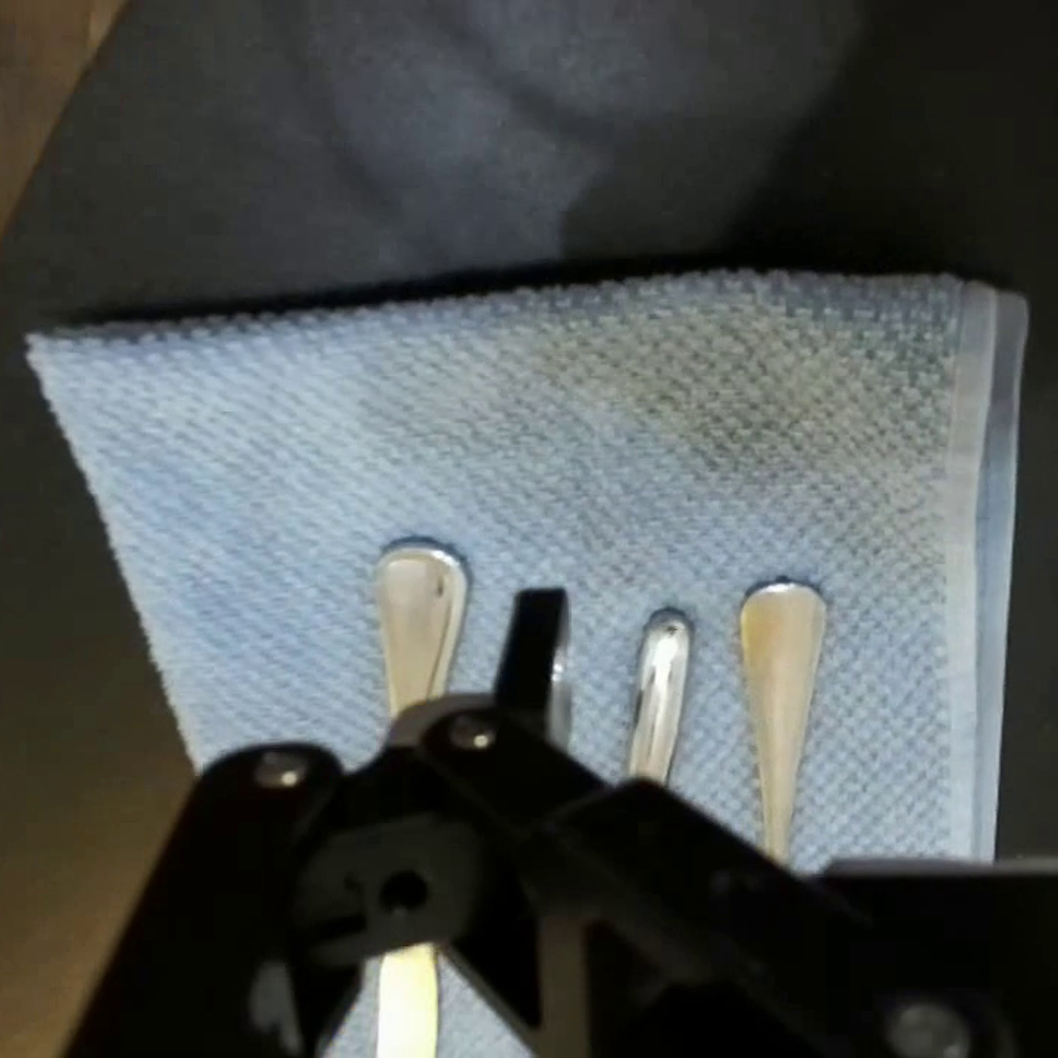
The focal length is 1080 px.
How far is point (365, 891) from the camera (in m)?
0.11
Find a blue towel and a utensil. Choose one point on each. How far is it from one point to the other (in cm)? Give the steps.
Blue towel: at (664, 443), depth ≈ 24.2 cm
Utensil: at (782, 612), depth ≈ 26.1 cm
Offset in the image plane ≈ 4.9 cm
Depth offset = 26.1 - 24.2 = 1.9 cm
Distance = sqrt(offset in the image plane^2 + depth offset^2) = sqrt(4.9^2 + 1.9^2) = 5.3 cm
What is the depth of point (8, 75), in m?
0.99
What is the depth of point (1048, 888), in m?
0.09
